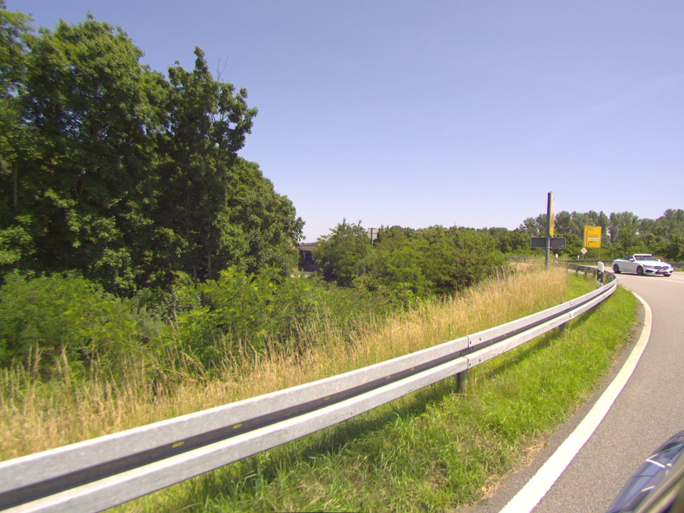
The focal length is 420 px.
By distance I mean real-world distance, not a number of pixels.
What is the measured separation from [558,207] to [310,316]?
57.5 feet

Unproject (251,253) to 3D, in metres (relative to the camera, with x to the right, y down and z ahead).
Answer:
(-6.61, -0.23, 30.51)

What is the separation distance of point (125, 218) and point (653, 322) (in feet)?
83.2

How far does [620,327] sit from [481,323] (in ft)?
7.93

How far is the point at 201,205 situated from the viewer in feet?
92.4

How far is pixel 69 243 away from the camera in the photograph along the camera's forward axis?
2301cm

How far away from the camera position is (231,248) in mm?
27103

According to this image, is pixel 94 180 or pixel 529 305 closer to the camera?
pixel 529 305

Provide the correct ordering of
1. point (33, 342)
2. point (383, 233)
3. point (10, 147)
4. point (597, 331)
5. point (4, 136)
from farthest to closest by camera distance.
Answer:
1. point (383, 233)
2. point (10, 147)
3. point (4, 136)
4. point (33, 342)
5. point (597, 331)

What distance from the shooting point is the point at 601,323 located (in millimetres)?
8372

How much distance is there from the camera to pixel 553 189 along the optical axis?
19.9 m

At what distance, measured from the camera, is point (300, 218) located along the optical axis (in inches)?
2242

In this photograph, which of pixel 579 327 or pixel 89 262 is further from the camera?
pixel 89 262

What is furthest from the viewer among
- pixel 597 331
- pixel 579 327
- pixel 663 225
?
pixel 663 225

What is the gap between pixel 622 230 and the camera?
6025 cm

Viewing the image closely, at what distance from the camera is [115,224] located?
1007 inches

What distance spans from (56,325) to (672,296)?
76.0 feet

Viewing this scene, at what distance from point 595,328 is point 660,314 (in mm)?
4573

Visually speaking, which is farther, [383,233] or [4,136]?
[383,233]

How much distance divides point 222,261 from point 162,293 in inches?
358

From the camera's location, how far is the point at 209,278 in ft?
91.3

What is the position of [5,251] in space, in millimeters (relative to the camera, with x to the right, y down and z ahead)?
(-17485, -256, 21181)

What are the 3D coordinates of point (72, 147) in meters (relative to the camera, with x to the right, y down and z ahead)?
(-14.33, -5.58, 21.75)
